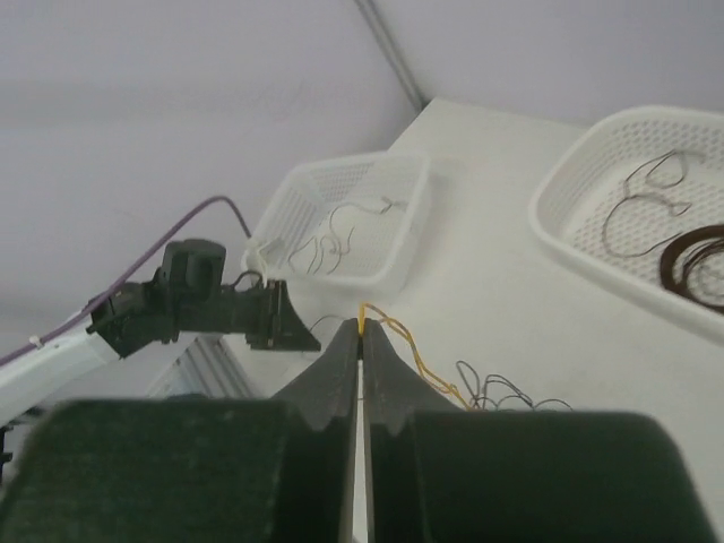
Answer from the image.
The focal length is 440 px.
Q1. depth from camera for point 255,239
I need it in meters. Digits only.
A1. 0.865

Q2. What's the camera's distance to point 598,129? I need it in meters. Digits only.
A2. 0.603

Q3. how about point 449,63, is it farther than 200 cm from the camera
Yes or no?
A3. no

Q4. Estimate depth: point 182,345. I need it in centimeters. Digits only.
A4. 96.2

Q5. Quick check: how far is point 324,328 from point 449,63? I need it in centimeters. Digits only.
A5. 55.9

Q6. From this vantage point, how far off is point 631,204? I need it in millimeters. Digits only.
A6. 610

